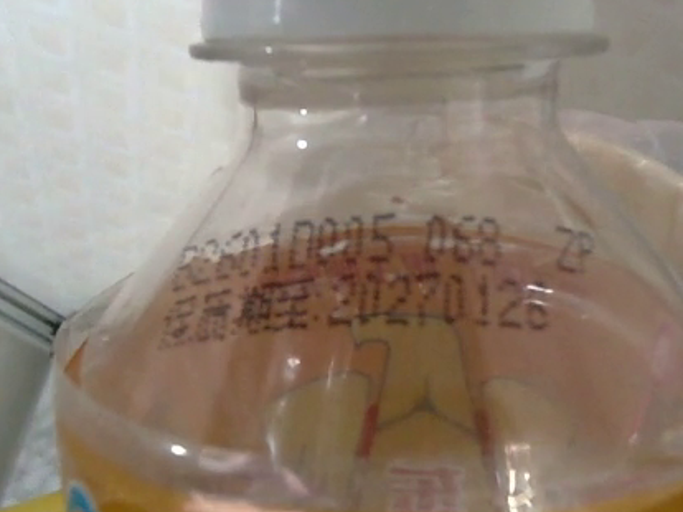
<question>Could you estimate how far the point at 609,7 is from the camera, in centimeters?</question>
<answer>44.3 centimeters.</answer>
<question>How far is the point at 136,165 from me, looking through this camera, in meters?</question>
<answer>0.644 meters.</answer>
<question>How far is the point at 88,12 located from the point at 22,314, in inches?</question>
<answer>20.6 inches.</answer>
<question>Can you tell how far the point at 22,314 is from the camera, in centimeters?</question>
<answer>89.6 centimeters.</answer>
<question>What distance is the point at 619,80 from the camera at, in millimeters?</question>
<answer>497 millimeters.</answer>
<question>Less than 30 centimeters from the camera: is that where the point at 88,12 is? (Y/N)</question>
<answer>N.</answer>
